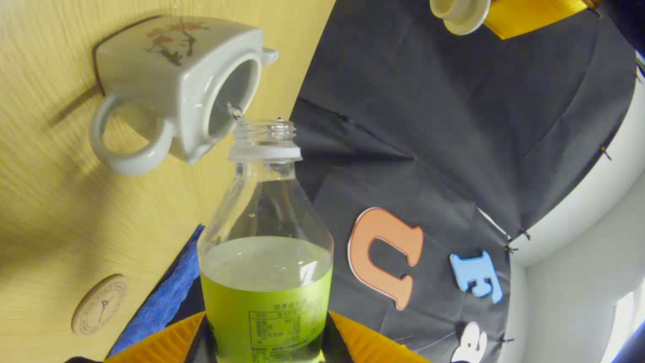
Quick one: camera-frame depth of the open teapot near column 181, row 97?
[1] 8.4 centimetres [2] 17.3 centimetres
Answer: [1] 8.4 centimetres
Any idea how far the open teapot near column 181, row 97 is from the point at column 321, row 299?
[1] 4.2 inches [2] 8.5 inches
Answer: [1] 4.2 inches
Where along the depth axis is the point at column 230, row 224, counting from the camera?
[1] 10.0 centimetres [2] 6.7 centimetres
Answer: [1] 10.0 centimetres
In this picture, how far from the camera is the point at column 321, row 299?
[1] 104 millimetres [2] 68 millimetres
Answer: [1] 104 millimetres
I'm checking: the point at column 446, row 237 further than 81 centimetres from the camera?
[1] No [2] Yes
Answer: [2] Yes
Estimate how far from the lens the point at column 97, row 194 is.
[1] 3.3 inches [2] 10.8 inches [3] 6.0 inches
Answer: [3] 6.0 inches
